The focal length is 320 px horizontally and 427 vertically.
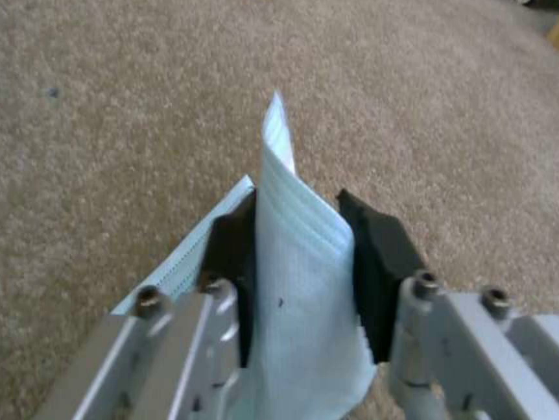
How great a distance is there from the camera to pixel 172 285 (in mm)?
139

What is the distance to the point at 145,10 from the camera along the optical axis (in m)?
0.25

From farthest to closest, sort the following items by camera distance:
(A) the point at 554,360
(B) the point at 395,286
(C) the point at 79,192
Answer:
(C) the point at 79,192, (B) the point at 395,286, (A) the point at 554,360

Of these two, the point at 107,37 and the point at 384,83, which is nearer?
the point at 107,37

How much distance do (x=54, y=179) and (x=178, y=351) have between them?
13.1 cm

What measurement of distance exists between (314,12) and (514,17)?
59.8 cm

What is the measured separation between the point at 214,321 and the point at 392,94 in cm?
28.8

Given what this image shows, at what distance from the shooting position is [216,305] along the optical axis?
0.256 feet

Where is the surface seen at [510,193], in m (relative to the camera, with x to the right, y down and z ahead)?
(0.207, -0.011, 0.284)

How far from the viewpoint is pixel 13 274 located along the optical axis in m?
0.12

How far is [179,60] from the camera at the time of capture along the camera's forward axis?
0.23 metres

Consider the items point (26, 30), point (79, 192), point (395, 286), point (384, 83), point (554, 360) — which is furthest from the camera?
point (384, 83)

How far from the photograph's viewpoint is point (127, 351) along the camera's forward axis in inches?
2.78

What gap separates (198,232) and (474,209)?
219 millimetres

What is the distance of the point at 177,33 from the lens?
251 mm

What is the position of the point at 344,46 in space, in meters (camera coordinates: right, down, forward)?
(0.068, -0.130, 0.337)

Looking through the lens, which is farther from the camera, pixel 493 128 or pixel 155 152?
pixel 493 128

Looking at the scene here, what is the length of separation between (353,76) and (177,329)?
281mm

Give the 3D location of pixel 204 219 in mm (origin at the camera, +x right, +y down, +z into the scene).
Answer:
(-39, 4, 162)

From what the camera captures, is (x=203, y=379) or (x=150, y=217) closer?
(x=203, y=379)

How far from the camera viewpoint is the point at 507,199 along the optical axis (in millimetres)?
278

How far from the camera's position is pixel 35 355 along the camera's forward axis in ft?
0.37

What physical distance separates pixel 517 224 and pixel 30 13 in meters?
0.38
